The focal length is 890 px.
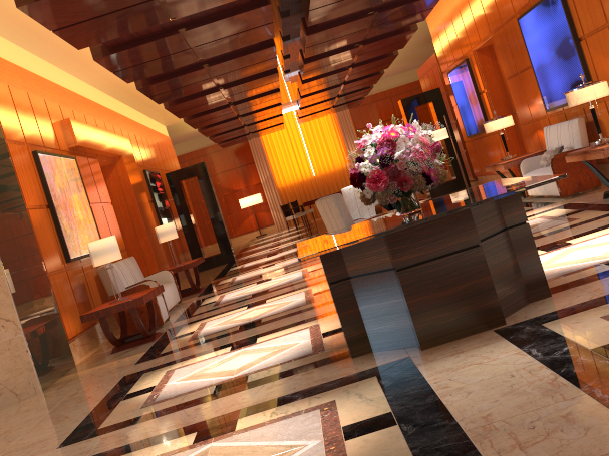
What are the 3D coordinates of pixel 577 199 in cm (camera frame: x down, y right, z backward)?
(-34, 331, -1088)

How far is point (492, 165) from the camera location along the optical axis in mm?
14005

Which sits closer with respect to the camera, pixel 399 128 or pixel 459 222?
pixel 459 222

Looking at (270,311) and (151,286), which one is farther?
(151,286)

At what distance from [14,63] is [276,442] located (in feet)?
28.8

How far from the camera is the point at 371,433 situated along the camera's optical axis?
12.9ft

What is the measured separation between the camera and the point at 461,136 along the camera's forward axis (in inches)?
915

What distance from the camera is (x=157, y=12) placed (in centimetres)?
893

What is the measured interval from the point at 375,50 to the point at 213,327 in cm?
912

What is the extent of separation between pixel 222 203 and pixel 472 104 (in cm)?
1659

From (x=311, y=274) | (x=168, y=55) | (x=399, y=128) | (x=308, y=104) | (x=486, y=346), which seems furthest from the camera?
(x=308, y=104)

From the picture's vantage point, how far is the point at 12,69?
11.3 m

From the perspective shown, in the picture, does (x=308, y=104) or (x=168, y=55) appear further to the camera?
(x=308, y=104)

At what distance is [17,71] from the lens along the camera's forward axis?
11501mm

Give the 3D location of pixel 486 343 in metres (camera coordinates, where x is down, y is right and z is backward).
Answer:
(0.63, 1.00, -4.93)

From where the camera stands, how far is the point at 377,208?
41.8 feet

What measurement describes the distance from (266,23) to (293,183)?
21507 mm

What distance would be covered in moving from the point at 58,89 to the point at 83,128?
0.71 m

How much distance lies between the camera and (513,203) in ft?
18.4

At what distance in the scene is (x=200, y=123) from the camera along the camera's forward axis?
20.1 metres

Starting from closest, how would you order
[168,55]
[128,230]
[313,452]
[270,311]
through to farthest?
[313,452] < [270,311] < [168,55] < [128,230]

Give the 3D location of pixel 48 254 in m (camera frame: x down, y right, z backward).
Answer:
(0.30, -2.99, -10.34)

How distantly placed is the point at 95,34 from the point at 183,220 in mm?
12383
